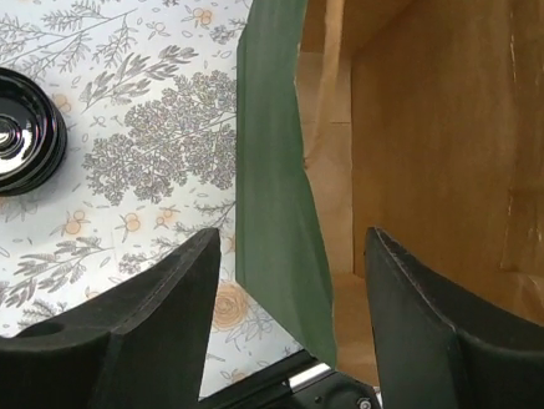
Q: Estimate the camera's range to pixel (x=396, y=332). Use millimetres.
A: 102 millimetres
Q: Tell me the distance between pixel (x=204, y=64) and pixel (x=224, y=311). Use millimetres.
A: 218 millimetres
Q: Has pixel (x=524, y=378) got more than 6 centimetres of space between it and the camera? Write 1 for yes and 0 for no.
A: 0
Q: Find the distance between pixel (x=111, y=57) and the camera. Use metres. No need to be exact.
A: 0.42 metres
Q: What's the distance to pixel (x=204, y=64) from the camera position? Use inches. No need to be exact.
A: 17 inches
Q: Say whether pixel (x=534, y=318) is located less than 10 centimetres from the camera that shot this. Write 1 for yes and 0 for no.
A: 0
